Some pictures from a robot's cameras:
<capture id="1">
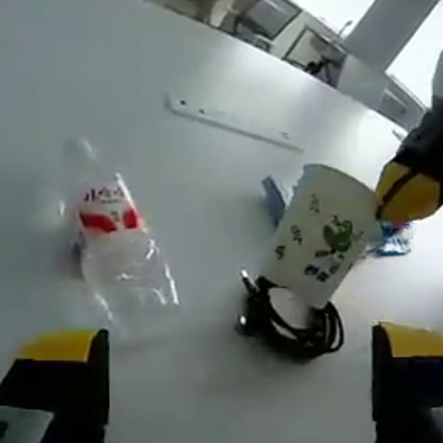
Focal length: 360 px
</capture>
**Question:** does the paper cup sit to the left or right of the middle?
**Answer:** right

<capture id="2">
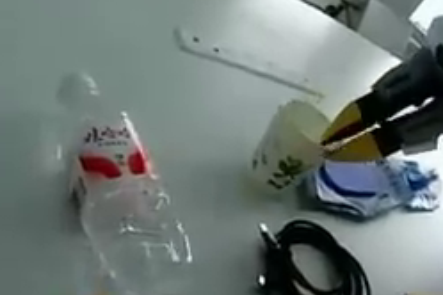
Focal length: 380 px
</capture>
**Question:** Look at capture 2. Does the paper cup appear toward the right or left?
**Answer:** right

